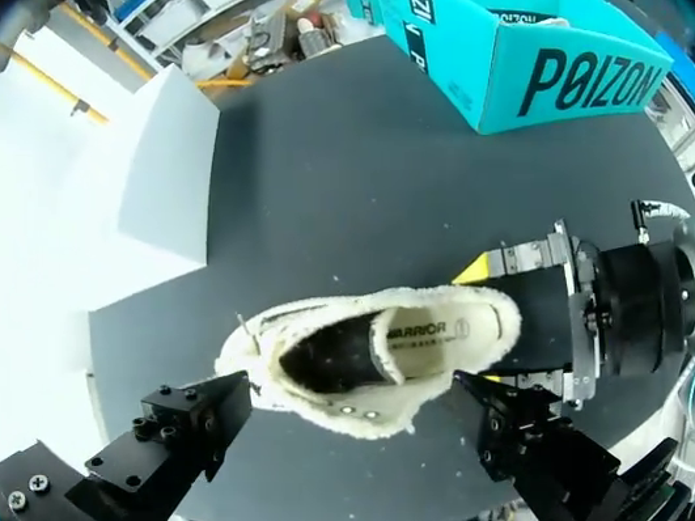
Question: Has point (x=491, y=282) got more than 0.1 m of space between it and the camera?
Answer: yes

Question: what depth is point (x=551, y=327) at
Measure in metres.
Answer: around 0.206 m

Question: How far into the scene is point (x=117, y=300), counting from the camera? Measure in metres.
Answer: around 0.363 m

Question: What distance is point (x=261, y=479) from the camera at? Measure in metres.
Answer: around 0.233 m

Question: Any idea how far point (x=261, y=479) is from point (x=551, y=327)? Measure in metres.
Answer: around 0.352 m

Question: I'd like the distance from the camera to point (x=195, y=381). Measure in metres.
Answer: around 0.284 m

